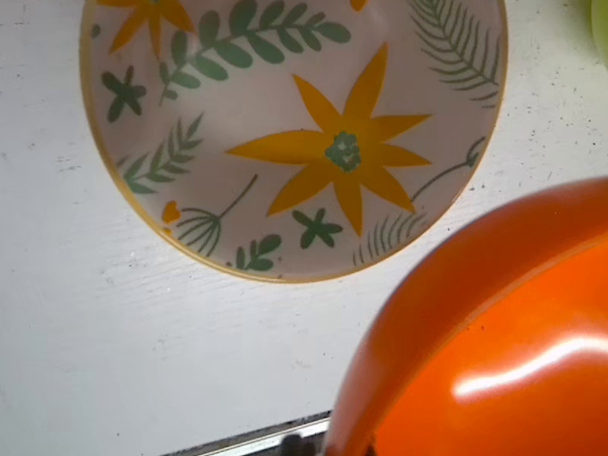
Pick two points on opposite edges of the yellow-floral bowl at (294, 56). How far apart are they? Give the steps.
Actual size: about 12.0 cm
Edges: (83, 101), (501, 3)
Size in the image = sqrt((501 - 83)^2 + (101 - 3)^2) = 429 px
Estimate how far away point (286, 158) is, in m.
0.19
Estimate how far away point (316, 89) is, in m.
0.19
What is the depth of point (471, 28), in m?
0.16
